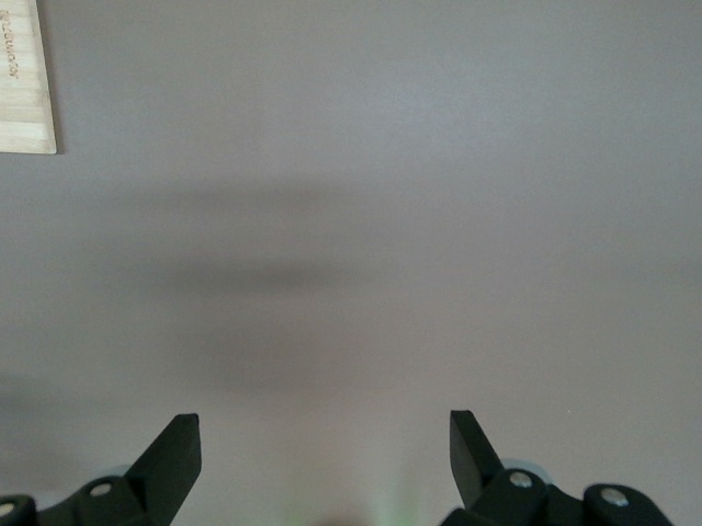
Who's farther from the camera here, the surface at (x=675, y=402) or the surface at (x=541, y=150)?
The surface at (x=675, y=402).
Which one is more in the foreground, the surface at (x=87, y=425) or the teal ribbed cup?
I'd need a view that shows the teal ribbed cup, and this one doesn't.
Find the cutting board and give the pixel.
(x=24, y=77)
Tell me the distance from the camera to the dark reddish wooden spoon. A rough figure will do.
I don't see a dark reddish wooden spoon.
